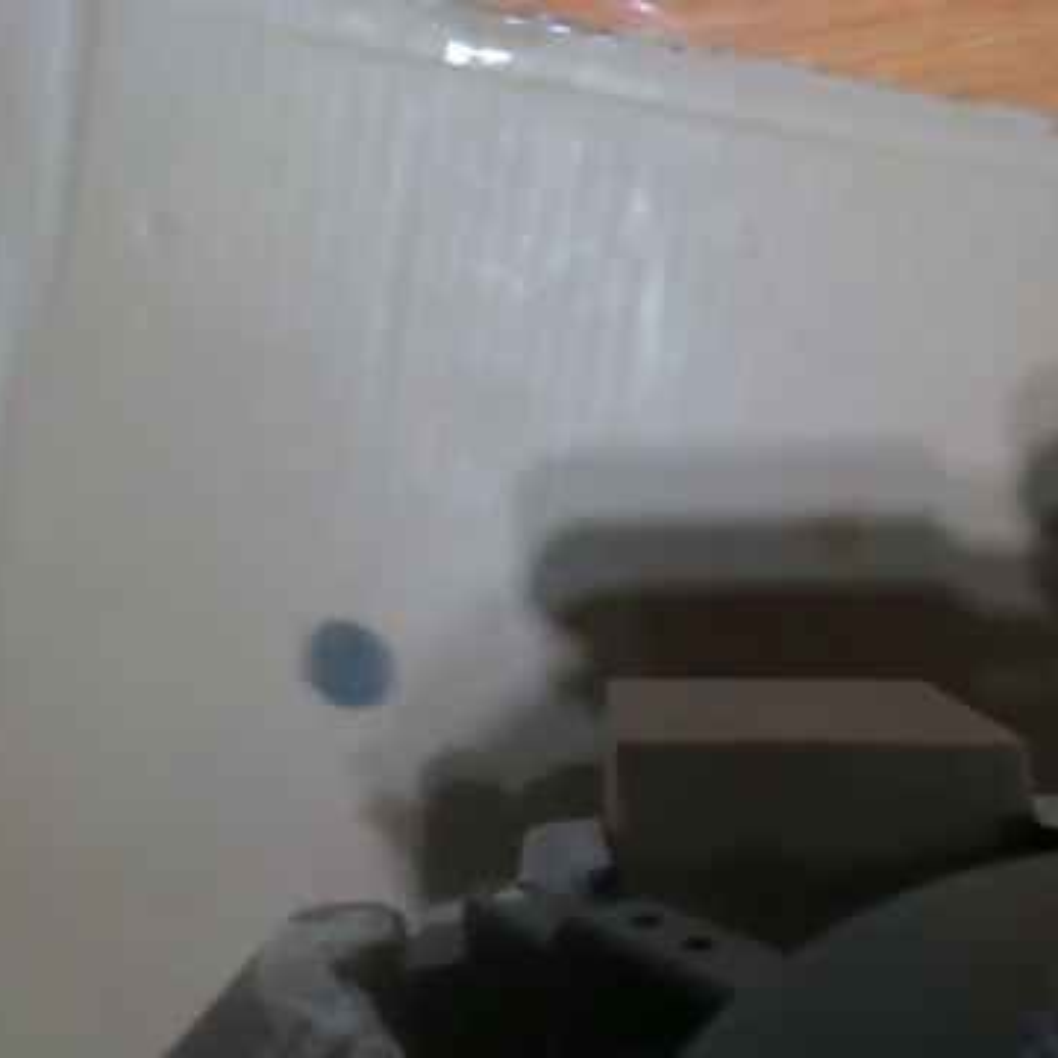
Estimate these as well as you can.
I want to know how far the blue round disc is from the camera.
about 32.2 centimeters
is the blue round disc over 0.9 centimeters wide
yes
